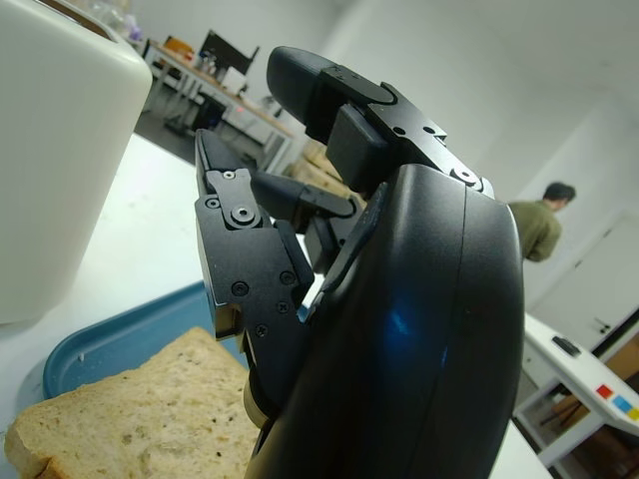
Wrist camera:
Query: Depth reading at the spot at (271, 388) (cm)? Reply in plain English.
Result: Along the camera's viewing axis, the spot at (271, 388) is 6.4 cm out.
Query: Depth reading at the spot at (174, 308) (cm)? Reply in plain English.
Result: Along the camera's viewing axis, the spot at (174, 308) is 25.7 cm out.
Query: Depth reading at the spot at (30, 28) (cm)? Reply in plain English.
Result: Along the camera's viewing axis, the spot at (30, 28) is 10.6 cm out.
Query: Depth reading at the spot at (116, 121) (cm)? Reply in plain English.
Result: Along the camera's viewing axis, the spot at (116, 121) is 14.4 cm out.
Query: Depth reading at the spot at (269, 385) (cm)? Reply in plain English.
Result: Along the camera's viewing axis, the spot at (269, 385) is 6.4 cm out.
Query: Depth reading at the spot at (45, 179) (cm)? Reply in plain English.
Result: Along the camera's viewing axis, the spot at (45, 179) is 14.0 cm out.
Query: Guess how far the spot at (129, 93) is from the lens. Use cm. Reply in plain English.
Result: Measured from the camera, the spot at (129, 93) is 14.0 cm away.
